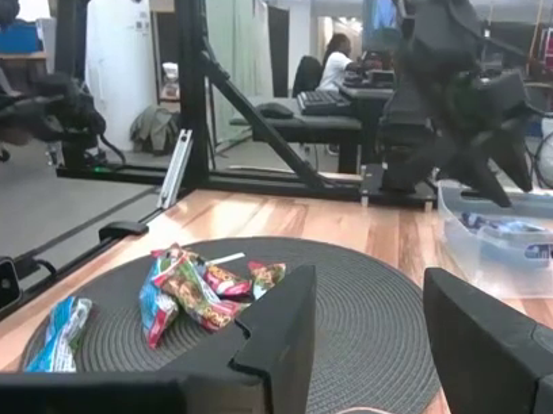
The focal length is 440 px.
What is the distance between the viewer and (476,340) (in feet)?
0.236

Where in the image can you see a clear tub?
(519,248)

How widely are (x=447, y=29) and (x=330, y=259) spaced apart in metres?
0.293

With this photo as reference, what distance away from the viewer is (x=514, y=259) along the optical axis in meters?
0.486

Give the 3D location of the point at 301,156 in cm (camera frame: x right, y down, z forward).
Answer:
(4.8, -9.2, 79.6)

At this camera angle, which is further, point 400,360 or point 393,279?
point 393,279

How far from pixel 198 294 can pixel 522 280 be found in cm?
36.2

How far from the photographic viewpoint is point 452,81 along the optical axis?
0.451 metres

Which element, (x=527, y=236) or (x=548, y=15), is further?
(x=548, y=15)

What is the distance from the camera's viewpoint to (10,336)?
416mm

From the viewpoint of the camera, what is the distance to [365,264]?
53.3 centimetres

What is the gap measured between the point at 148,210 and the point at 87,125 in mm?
263

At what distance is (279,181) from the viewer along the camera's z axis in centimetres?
81.9

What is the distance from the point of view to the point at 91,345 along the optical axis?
0.403m

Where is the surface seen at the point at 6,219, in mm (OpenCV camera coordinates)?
(-1560, 74, 2752)

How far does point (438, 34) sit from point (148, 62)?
456.3 centimetres

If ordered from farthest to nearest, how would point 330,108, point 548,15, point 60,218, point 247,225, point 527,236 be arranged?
1. point 548,15
2. point 60,218
3. point 330,108
4. point 247,225
5. point 527,236

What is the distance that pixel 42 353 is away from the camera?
1.213ft
